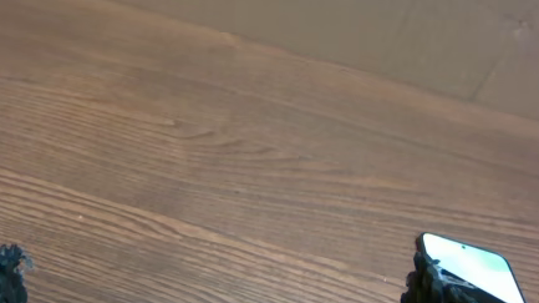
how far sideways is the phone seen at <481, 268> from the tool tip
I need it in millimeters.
Roughly 212 millimeters right for the phone seen at <481, 268>.
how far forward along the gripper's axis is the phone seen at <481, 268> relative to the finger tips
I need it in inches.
Roughly 6.9 inches ahead of the tips.
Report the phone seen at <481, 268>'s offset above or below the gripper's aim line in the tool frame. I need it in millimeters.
For the arm to point straight at the phone seen at <481, 268>, its up/down shift in the gripper's frame is 166 millimeters down.
